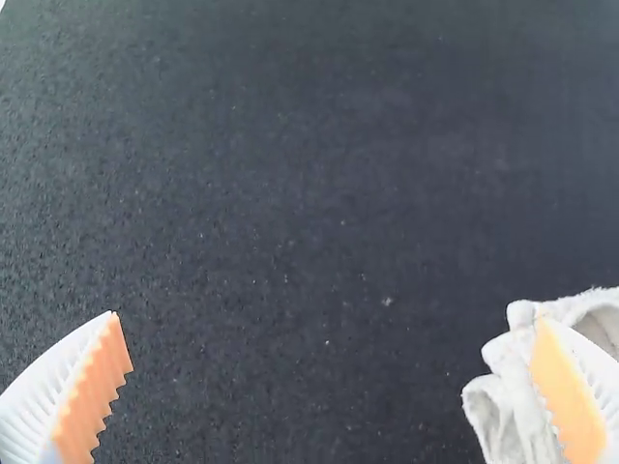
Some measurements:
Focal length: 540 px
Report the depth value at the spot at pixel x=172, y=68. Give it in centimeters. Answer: 32.1 cm.
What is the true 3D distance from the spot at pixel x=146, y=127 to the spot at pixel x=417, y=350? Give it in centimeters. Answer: 19.9 cm.
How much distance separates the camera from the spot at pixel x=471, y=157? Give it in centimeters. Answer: 30.4 cm.
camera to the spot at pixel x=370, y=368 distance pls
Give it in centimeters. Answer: 23.7 cm.
